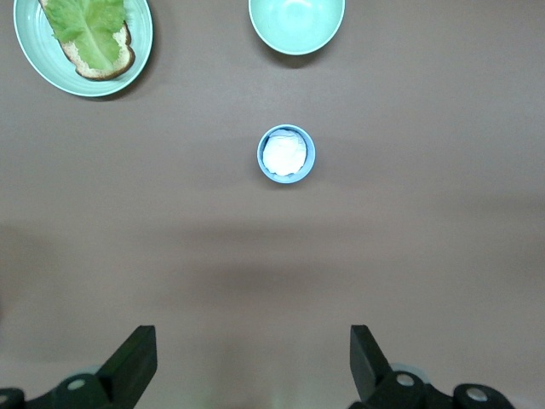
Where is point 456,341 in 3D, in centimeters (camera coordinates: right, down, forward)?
(34.4, 25.2, 61.9)

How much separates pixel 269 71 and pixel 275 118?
0.245 ft

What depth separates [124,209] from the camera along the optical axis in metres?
0.558

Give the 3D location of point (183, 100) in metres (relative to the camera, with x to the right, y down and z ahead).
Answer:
(-0.147, -0.174, 0.528)

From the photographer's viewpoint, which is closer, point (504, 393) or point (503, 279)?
point (503, 279)

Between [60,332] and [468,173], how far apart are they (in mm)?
780

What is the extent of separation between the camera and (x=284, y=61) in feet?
1.711

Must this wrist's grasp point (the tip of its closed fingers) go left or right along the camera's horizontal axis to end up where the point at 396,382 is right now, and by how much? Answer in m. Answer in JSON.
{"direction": "right", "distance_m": 0.049}

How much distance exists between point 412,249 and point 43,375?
0.718 metres

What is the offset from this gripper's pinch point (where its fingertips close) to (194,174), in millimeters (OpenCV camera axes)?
(-124, -119, 386)

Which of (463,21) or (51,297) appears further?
(51,297)

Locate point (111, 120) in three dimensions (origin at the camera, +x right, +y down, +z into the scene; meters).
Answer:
(-0.266, -0.142, 0.531)

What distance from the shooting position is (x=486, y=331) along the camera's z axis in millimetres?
617

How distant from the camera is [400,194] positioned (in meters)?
0.565

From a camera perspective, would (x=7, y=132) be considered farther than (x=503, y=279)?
No

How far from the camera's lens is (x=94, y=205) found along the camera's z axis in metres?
0.556

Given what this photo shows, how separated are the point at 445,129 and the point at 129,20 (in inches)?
20.99

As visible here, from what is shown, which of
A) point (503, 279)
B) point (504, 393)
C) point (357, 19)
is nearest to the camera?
point (357, 19)

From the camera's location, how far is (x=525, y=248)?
23.16 inches

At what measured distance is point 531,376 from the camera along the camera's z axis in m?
0.636

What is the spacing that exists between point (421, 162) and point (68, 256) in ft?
2.061

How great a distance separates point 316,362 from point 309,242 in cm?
23.6

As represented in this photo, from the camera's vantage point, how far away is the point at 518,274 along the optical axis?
597 mm

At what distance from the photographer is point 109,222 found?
0.562 meters

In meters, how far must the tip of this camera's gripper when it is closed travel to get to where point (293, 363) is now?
0.512

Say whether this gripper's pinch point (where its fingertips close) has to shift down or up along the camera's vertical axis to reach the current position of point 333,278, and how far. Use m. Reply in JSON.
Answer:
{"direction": "down", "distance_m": 0.063}

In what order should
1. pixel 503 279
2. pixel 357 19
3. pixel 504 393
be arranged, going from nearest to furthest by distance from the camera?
1. pixel 357 19
2. pixel 503 279
3. pixel 504 393
